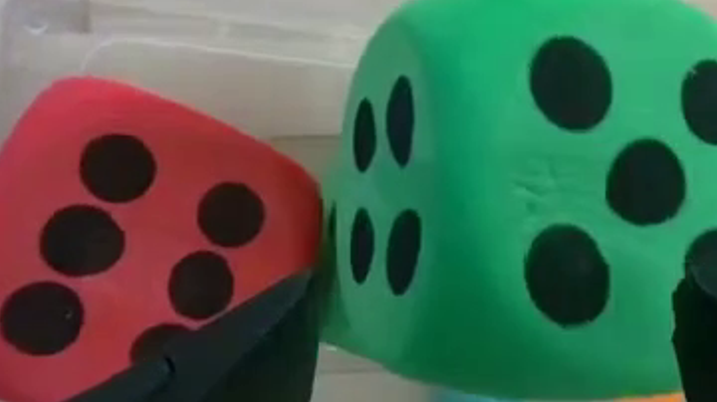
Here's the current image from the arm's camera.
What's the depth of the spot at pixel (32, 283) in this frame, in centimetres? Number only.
16.0
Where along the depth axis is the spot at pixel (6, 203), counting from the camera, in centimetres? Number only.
16.0
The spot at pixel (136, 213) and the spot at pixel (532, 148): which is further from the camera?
spot at pixel (136, 213)
